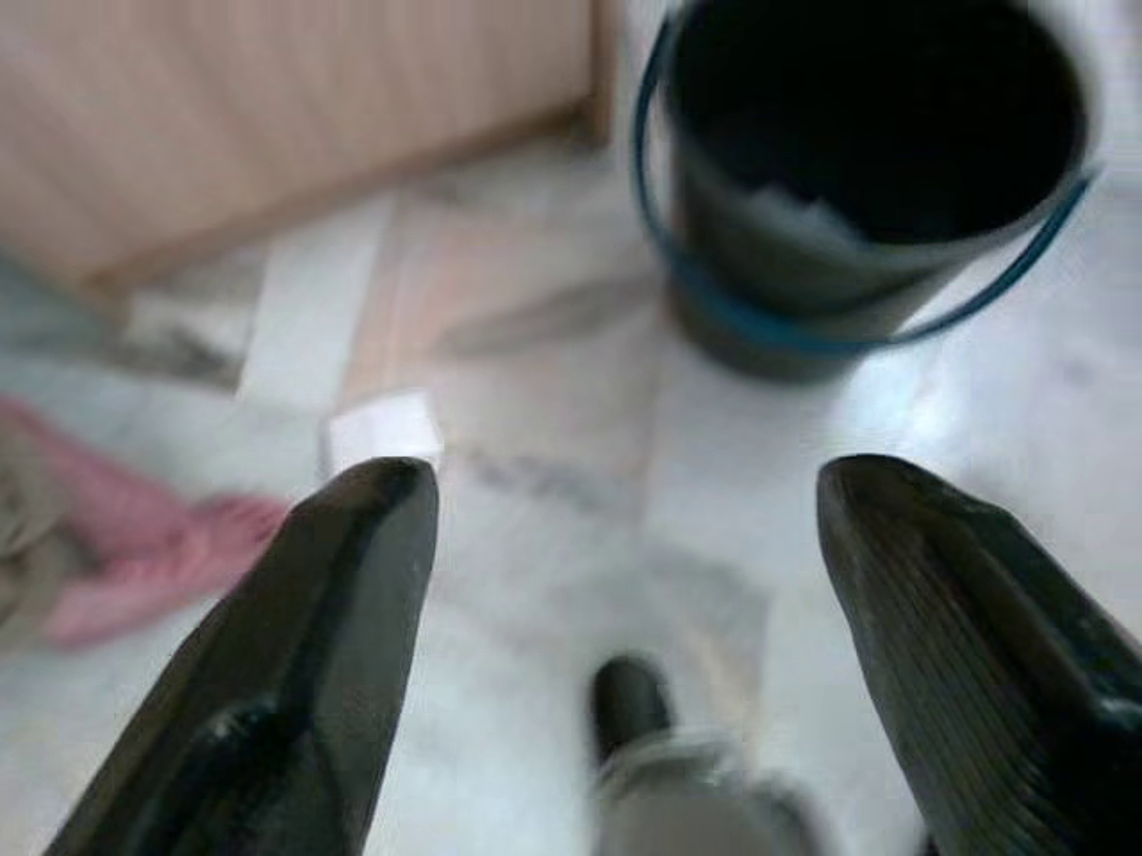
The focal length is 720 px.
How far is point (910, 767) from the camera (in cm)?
7.7
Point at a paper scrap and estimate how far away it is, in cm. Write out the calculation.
Pixel: (384, 432)
Opposite edges: (325, 435), (439, 430)
Size in the image = sqrt((439 - 325)^2 + (435 - 430)^2) = 114 px
Physical size ≈ 11.2 cm
Distance from the camera = focal length * physical size / size in the image = 720 * 11.2 / 114 = 70.7 cm
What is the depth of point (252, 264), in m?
0.789
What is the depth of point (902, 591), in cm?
7.6
